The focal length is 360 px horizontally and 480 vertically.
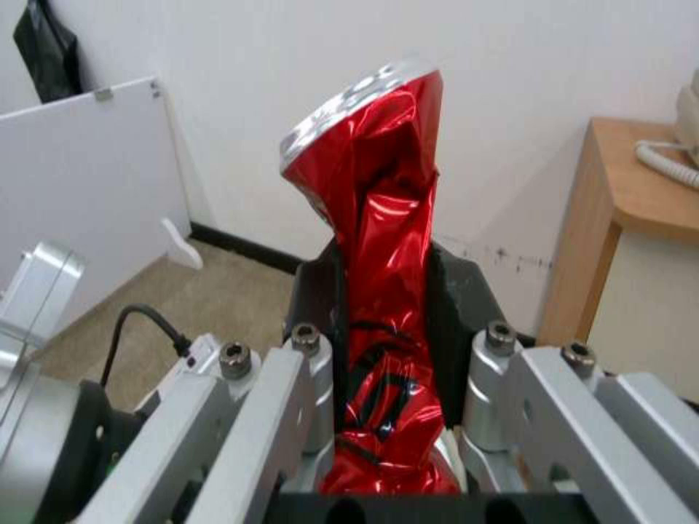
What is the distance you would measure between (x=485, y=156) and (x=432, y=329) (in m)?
0.62

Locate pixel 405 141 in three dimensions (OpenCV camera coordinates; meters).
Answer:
(0.018, -0.029, 0.113)

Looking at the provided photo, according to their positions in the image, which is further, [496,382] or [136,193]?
[136,193]

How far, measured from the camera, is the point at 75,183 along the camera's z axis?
3.415 ft

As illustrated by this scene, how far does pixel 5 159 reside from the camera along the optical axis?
86.5 centimetres

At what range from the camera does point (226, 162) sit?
0.88 meters

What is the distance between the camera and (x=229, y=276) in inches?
41.36

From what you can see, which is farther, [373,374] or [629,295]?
[629,295]

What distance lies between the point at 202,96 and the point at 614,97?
0.82 metres

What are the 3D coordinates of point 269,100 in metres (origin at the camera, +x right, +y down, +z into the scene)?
(-0.176, -0.268, 0.772)

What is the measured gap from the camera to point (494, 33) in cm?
58.9

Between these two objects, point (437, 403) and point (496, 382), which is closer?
point (496, 382)

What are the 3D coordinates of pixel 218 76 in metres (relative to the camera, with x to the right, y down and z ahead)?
(-0.297, -0.316, 0.791)

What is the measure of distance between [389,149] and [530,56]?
1.967 feet

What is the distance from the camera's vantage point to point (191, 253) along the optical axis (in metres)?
1.05

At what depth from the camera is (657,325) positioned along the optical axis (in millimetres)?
363

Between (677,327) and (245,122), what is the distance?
2.587ft

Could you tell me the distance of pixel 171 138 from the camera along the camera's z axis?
0.91m

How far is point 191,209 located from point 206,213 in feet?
0.17

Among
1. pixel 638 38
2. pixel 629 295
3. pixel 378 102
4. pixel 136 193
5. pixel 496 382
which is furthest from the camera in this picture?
pixel 136 193

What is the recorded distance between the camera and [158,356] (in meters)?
0.82

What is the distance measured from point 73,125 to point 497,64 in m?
1.12

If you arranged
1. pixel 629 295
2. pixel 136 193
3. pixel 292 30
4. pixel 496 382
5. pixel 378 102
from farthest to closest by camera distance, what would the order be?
pixel 136 193, pixel 292 30, pixel 629 295, pixel 378 102, pixel 496 382
